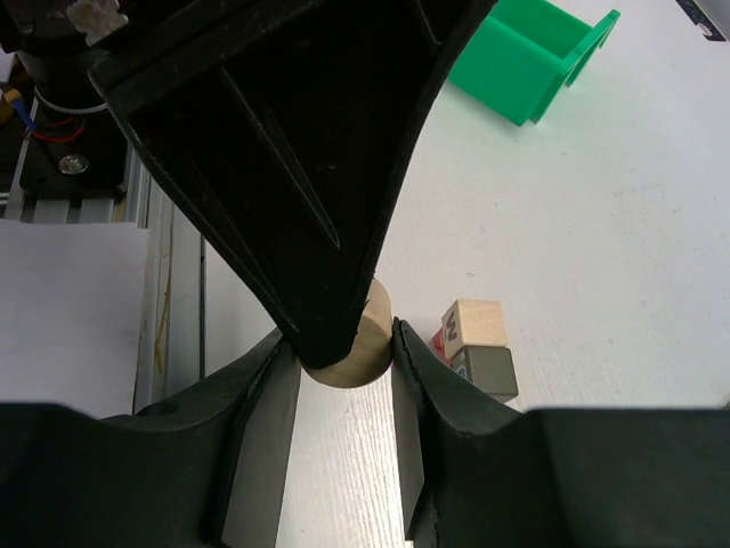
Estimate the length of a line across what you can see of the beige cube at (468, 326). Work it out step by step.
Actual size ≈ 3.7 cm
Endpoints: (444, 331), (502, 319)
Apparent size = √((502 - 444)² + (331 - 319)²) = 59 px
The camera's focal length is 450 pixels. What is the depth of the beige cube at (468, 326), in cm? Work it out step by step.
Distance from the camera = focal length × actual size / apparent size = 450 × 3.7 / 59 = 28.2 cm
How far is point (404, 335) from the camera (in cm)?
12.8
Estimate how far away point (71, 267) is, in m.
0.303
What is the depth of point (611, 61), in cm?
55.1
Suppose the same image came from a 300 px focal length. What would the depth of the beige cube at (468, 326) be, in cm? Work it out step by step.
Distance from the camera = focal length × actual size / apparent size = 300 × 3.7 / 59 = 18.8 cm
